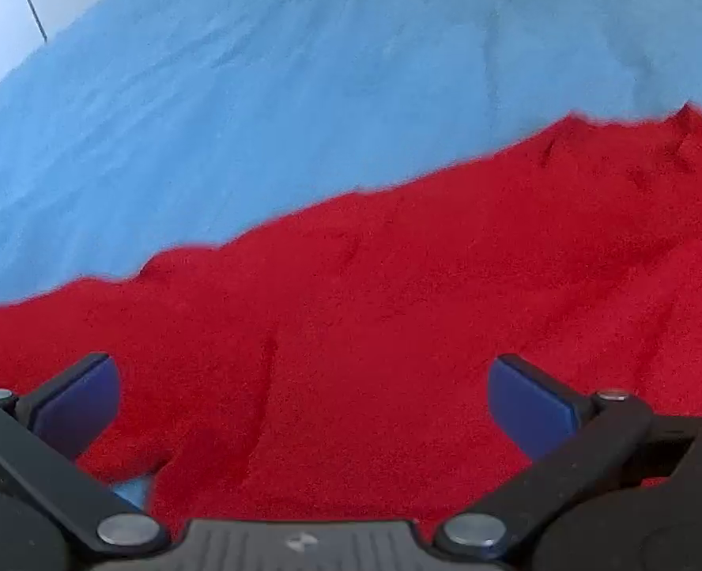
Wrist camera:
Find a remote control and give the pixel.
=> Not in view.
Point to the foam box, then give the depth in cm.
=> Not visible.
